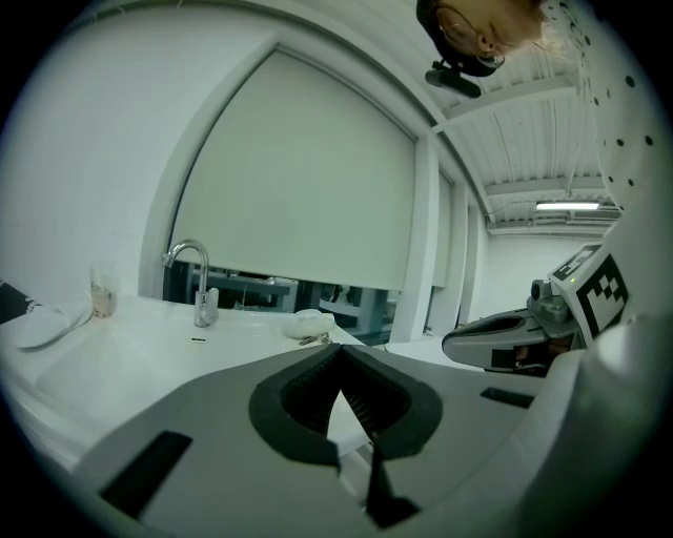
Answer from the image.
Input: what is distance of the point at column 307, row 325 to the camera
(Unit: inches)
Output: 20.3 in
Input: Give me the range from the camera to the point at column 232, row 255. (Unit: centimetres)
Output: 63.8 cm
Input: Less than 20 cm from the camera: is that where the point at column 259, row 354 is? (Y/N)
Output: N
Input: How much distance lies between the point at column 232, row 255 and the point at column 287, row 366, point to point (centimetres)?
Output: 72.5 cm
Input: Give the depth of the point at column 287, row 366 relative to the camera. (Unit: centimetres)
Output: 7.4 cm
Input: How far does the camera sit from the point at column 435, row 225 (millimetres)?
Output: 1327 mm
